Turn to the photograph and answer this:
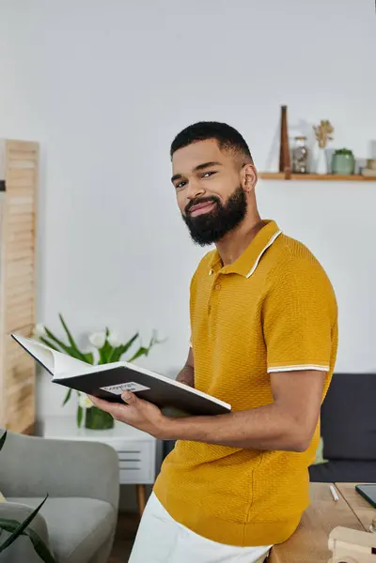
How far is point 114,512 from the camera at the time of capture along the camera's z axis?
3166 mm

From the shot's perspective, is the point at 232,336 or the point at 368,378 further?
the point at 368,378

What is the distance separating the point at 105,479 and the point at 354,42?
7.58 feet

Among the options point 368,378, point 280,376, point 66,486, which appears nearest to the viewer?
point 280,376

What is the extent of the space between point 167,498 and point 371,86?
9.58 feet

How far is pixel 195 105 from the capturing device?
160 inches

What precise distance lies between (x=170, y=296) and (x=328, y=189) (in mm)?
912

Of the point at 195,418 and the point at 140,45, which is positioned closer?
the point at 195,418

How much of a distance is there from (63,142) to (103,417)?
4.29 feet

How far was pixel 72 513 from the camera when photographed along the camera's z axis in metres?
2.99

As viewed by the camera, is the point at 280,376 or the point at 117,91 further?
the point at 117,91

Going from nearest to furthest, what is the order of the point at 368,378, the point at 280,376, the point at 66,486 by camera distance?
the point at 280,376
the point at 66,486
the point at 368,378

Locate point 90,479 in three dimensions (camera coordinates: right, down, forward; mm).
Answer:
(-365, 742, 3229)

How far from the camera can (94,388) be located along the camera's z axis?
1.46 metres

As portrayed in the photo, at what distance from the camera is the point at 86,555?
2822 mm

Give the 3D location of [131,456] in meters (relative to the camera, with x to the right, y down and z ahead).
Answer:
(-0.24, 0.75, 3.68)

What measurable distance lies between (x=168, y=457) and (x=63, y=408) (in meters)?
2.49

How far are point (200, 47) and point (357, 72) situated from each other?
2.46 ft

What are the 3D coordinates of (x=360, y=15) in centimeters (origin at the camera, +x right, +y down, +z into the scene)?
(81, -125, 403)

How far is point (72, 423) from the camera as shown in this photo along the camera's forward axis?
13.0 ft

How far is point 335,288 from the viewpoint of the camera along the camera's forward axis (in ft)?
13.5

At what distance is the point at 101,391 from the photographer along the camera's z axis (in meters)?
1.48

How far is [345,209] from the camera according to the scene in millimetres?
4113
